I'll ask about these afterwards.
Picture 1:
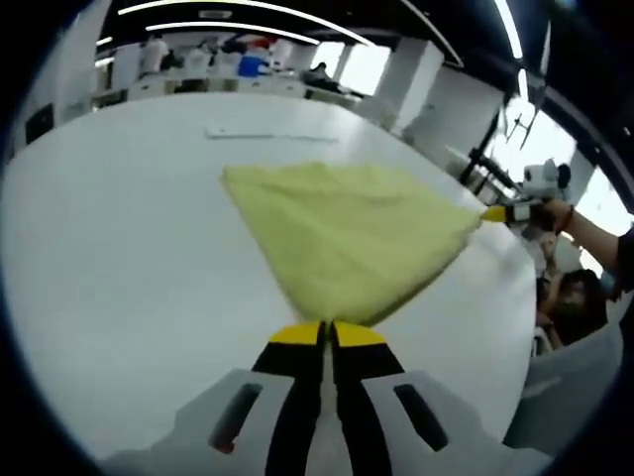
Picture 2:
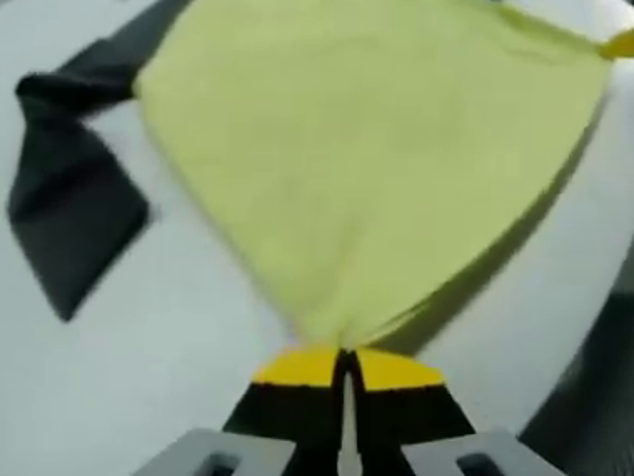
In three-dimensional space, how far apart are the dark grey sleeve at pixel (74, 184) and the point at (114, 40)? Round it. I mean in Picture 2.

roughly 18 cm

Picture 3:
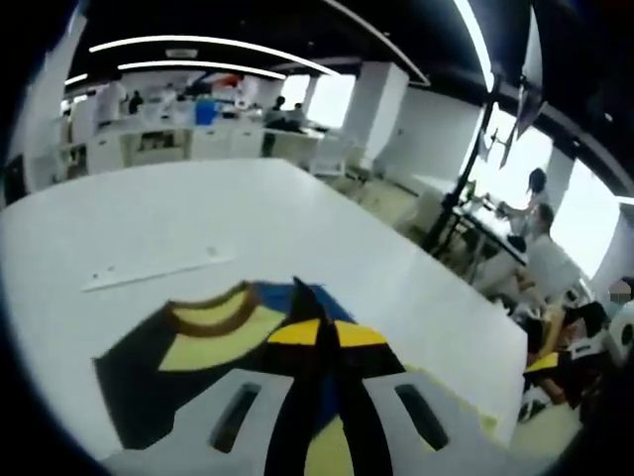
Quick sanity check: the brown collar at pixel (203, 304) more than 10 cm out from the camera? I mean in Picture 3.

yes

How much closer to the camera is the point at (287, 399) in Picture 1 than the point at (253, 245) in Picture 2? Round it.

12 cm

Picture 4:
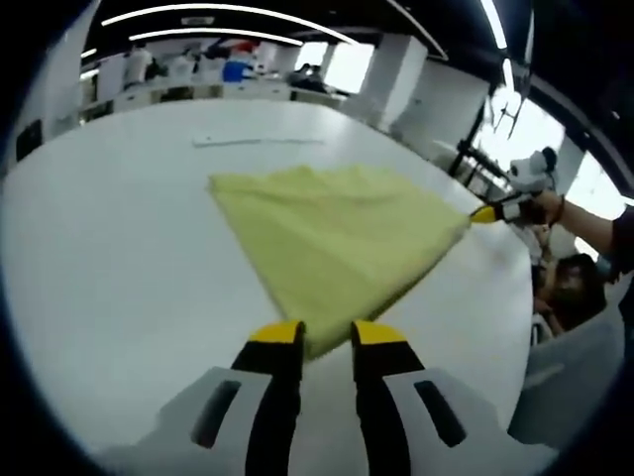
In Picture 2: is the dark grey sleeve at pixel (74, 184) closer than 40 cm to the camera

yes

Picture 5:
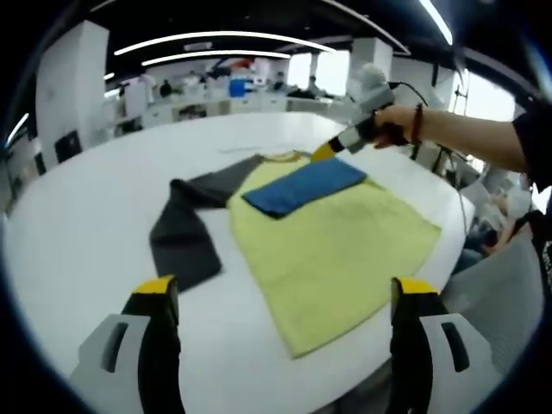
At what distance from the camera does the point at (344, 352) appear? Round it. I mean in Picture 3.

roughly 8 cm

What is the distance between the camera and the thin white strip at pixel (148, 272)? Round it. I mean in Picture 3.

roughly 24 cm

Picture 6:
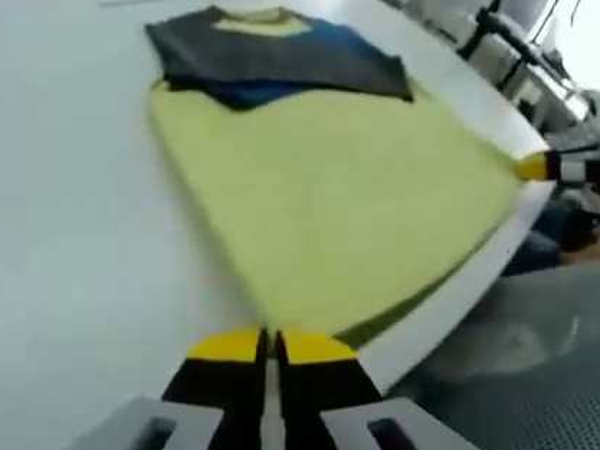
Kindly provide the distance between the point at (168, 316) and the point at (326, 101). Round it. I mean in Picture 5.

roughly 304 cm

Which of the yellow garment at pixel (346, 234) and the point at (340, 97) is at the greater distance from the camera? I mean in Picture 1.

the point at (340, 97)

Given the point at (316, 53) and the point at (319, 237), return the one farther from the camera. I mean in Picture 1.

the point at (316, 53)

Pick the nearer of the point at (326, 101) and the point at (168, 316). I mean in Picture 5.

the point at (168, 316)

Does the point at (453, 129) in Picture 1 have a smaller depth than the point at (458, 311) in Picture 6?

no

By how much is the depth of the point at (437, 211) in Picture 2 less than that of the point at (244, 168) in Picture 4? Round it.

12 cm

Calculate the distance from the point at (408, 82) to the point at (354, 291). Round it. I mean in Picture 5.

roughly 513 cm

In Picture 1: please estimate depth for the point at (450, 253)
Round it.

roughly 24 cm

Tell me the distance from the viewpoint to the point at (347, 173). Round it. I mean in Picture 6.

roughly 23 cm

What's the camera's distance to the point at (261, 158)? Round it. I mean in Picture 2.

roughly 19 cm

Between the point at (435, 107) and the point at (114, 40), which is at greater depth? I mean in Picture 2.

the point at (114, 40)

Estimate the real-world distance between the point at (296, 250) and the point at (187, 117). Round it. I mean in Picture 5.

roughly 486 cm

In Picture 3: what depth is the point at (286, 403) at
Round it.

roughly 5 cm

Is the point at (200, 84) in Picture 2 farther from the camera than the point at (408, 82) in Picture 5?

no

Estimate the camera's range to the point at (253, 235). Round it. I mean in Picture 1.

roughly 18 cm

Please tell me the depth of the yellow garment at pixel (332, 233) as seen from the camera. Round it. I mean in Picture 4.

roughly 21 cm

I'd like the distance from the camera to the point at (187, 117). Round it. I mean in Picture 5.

roughly 381 cm

